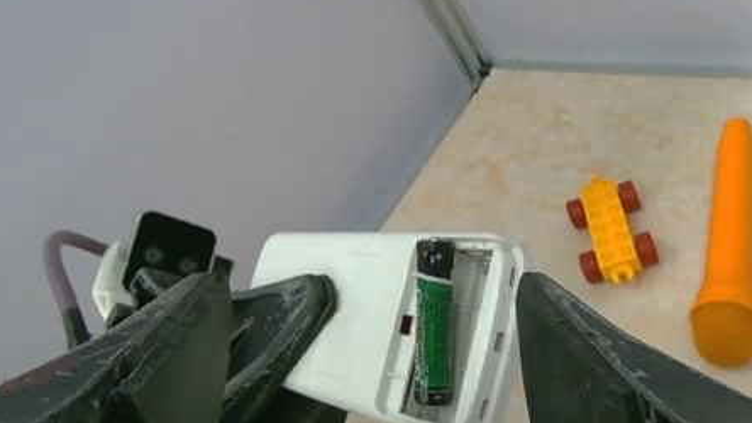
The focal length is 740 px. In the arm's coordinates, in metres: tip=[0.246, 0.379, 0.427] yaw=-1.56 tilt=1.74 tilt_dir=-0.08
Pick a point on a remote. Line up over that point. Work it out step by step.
Remote: at (364, 335)
Where the gripper would land: (463, 407)
Error right in the image: about -0.028 m
Error up in the image: about 0.032 m
Image right, in the arm's axes = (cos(yaw), sin(yaw)) = (cos(-1.56), sin(-1.56)) = (0.011, -1.000)
Image up, in the arm's axes = (-sin(yaw), cos(yaw)) = (1.000, 0.011)
Move = error right * image right + error up * image up = -0.028 * (0.011, -1.000) + 0.032 * (1.000, 0.011) = (0.032, 0.028) m
Target = tip + move = (0.246, 0.379) + (0.032, 0.028) = (0.278, 0.407) m
Length of the move = sqrt(0.032^2 + 0.028^2) = 0.043 m
Lined up before moving (within 0.02 m)? 0.043 >= 0.02, so no
